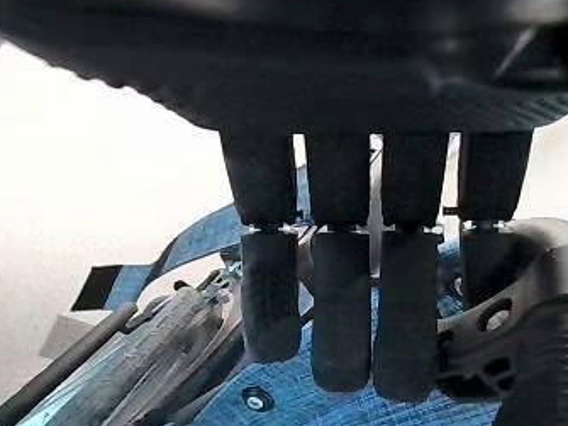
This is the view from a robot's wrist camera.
| point (541, 362) depth from viewpoint (centimetres) | 5.9 |
| camera depth of point (567, 387) (centimetres) | 5.2 |
| distance camera to point (497, 374) (centimetres) | 7.7 |
| point (433, 387) rearward offset from point (467, 119) (centimetres) | 3.5 |
| point (361, 90) camera distance (centimetres) | 6.0 |
| point (543, 22) depth (from camera) (centimetres) | 5.2 |
